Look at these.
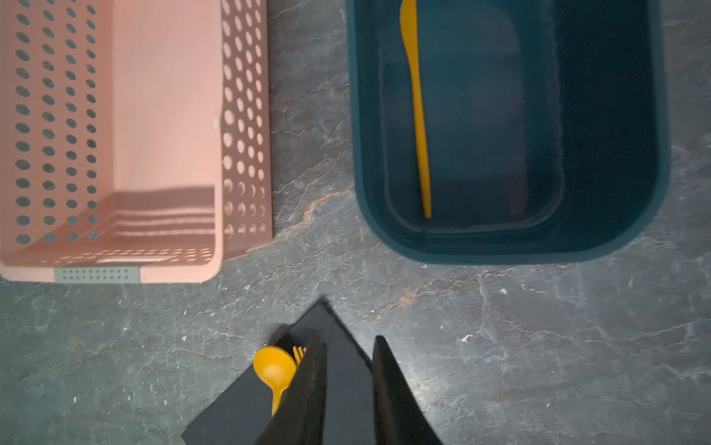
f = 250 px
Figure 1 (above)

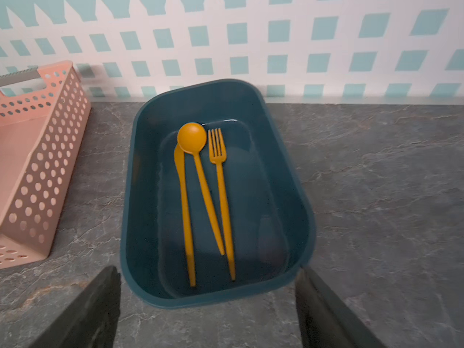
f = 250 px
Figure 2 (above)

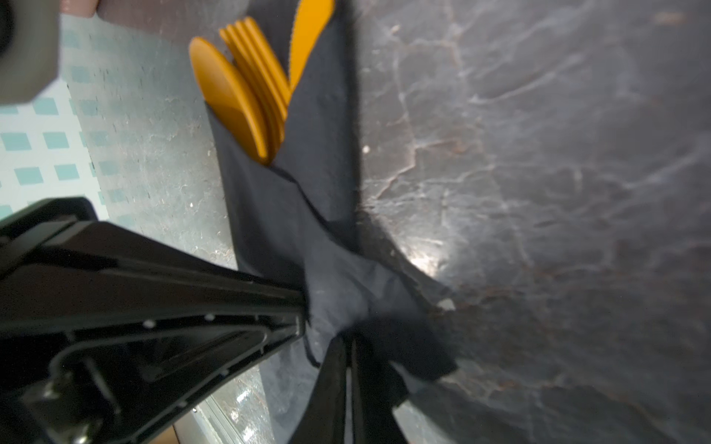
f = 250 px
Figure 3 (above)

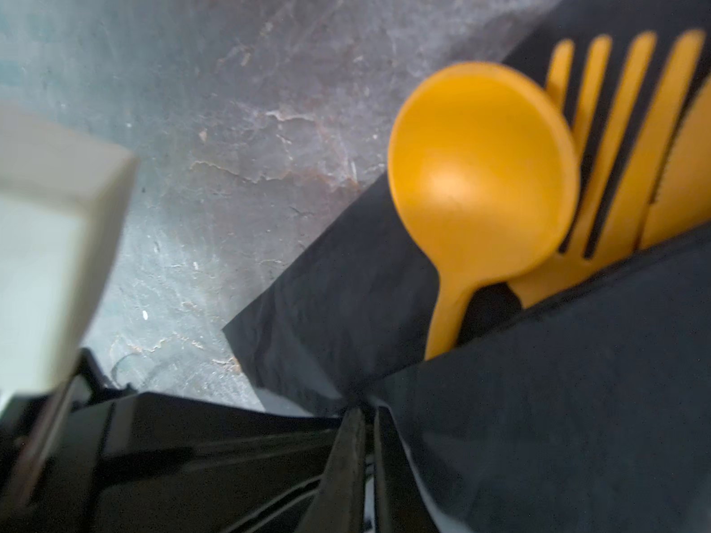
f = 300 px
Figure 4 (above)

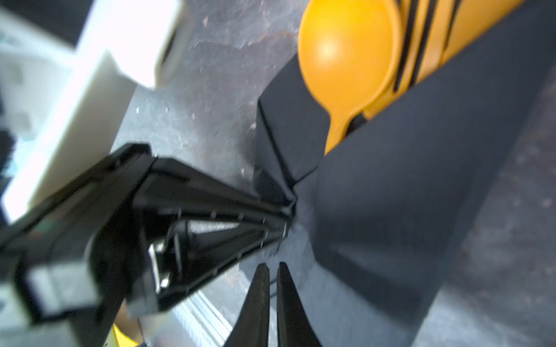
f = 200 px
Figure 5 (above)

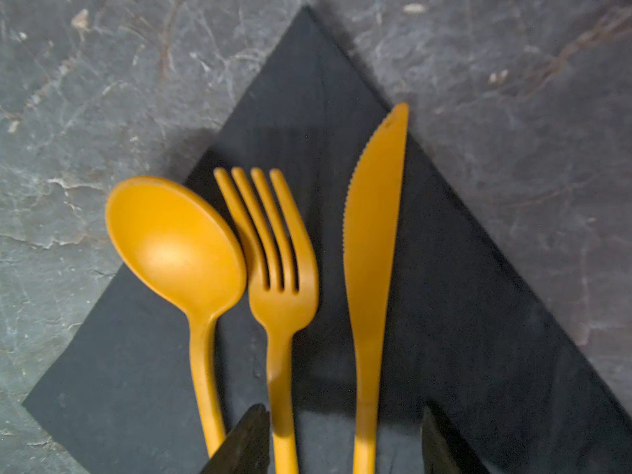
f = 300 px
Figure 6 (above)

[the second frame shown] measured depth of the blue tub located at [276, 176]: 26.7 cm.
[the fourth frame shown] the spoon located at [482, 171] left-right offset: Right 2.4 cm.
